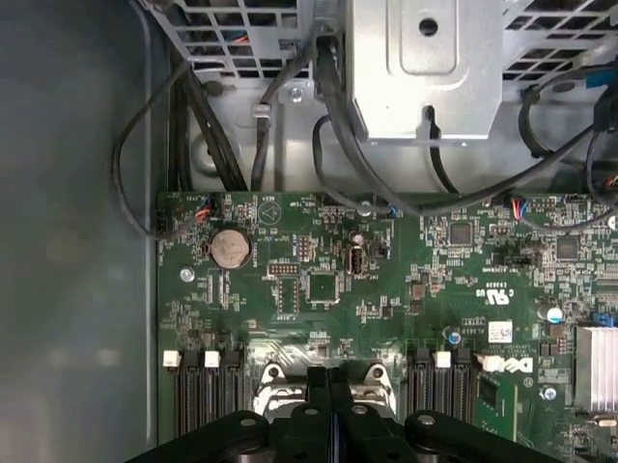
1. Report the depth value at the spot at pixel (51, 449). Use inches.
4.9in
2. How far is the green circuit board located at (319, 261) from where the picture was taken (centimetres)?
20.5cm
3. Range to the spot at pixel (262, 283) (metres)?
0.205m
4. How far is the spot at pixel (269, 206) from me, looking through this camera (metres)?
0.204m
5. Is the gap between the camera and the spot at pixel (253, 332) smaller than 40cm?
yes
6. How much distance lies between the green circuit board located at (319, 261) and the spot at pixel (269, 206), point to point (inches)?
1.5in
